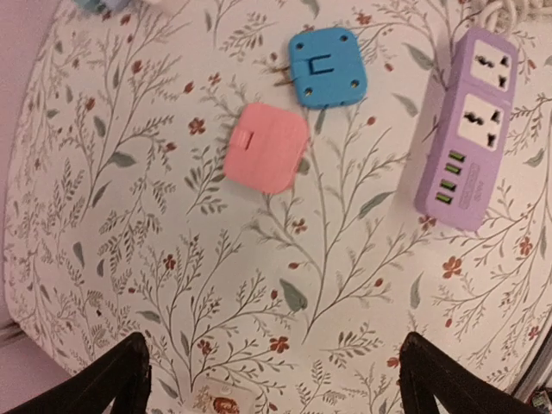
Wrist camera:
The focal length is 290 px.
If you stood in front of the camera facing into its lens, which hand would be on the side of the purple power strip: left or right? Left.
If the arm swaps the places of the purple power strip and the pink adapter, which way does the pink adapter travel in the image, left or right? Right.
